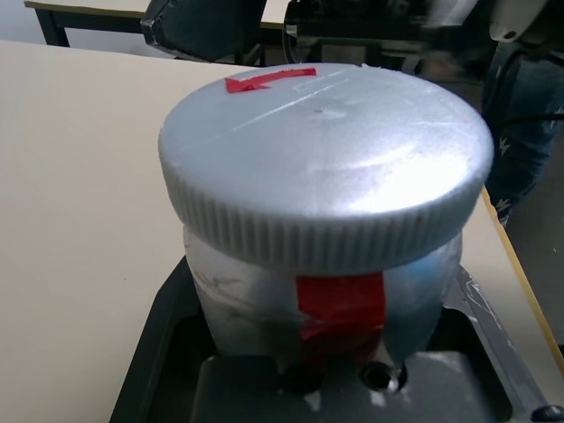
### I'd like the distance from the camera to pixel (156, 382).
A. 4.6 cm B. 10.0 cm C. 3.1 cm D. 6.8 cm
D

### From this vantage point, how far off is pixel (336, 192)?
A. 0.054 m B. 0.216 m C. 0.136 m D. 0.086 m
A

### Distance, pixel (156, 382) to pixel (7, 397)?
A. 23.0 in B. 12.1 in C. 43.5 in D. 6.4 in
D

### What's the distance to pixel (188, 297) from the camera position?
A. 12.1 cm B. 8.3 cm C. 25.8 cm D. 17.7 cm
B

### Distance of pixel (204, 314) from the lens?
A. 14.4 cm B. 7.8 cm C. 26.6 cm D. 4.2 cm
B

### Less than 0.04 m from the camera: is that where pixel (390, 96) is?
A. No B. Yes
A

